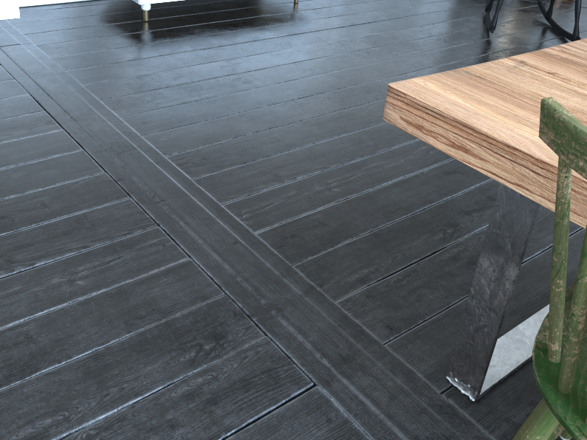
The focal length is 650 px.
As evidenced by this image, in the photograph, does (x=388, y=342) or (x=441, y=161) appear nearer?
(x=388, y=342)

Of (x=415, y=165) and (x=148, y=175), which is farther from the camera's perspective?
(x=415, y=165)

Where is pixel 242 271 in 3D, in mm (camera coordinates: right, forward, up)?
(-133, 1727, -132)

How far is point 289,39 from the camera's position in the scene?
3.37 m

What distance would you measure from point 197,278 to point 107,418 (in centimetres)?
45

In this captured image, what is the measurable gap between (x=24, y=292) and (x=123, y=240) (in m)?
0.30

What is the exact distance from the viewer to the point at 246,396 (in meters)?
1.40

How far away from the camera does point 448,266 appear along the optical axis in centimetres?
184

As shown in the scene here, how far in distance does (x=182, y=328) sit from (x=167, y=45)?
6.41ft

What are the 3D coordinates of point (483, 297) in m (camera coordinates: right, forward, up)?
(0.38, 1.33, -0.15)

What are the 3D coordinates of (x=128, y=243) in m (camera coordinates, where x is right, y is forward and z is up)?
(-0.45, 1.79, -0.06)

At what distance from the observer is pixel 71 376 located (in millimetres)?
1398

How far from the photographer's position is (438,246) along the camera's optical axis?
6.27 feet

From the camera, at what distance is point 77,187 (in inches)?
78.6

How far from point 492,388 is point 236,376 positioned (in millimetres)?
562

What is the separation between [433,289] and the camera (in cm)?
175

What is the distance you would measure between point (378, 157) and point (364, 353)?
0.98m

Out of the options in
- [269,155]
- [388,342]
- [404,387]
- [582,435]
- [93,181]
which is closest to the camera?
[582,435]

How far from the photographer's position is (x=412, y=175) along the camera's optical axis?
88.7 inches

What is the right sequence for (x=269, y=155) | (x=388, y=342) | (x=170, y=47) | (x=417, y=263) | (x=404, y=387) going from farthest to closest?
(x=170, y=47)
(x=269, y=155)
(x=417, y=263)
(x=388, y=342)
(x=404, y=387)

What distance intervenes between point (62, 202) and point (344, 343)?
0.94 metres

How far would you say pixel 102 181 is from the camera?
6.68 ft

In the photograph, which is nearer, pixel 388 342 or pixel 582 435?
pixel 582 435
